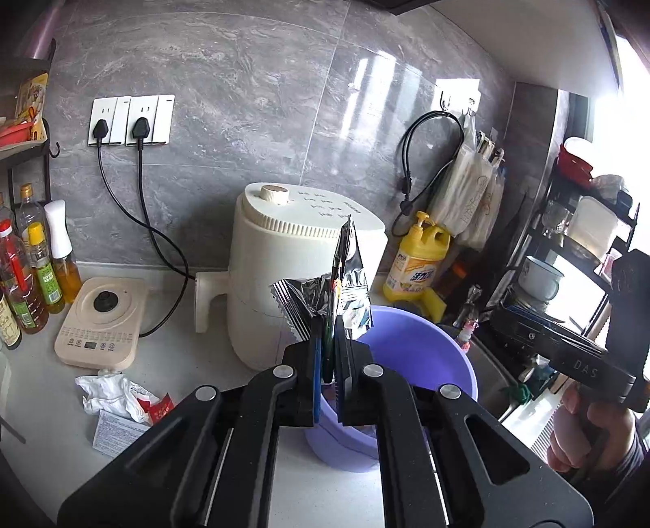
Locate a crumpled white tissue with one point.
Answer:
(109, 394)

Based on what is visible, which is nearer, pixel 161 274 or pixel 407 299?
pixel 161 274

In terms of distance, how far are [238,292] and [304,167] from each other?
27.4 cm

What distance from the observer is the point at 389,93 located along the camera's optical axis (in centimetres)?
42.5

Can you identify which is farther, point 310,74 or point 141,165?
point 310,74

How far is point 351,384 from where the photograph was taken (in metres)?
0.077

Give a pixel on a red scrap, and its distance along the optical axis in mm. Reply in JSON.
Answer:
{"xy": [161, 408], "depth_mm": 235}

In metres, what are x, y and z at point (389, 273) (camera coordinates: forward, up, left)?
(0.631, -0.034, -0.167)

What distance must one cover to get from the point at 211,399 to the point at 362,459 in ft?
0.703

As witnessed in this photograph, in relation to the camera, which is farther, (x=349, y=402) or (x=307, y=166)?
(x=307, y=166)

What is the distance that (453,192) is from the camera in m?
0.531

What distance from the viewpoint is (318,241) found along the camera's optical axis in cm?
26.7

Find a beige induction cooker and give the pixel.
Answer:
(101, 320)

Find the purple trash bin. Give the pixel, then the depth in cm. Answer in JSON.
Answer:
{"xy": [427, 345], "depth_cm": 29.8}

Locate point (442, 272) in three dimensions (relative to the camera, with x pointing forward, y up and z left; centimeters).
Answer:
(70.4, -3.7, -36.0)

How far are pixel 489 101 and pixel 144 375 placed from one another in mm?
1014

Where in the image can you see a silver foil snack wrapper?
[343, 293]

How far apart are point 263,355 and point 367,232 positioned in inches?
8.83

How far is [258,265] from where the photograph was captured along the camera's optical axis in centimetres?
27.7

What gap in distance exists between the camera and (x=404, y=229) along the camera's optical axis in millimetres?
603

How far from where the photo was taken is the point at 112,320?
0.311 metres

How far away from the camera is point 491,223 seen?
58.3cm

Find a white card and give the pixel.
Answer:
(113, 432)
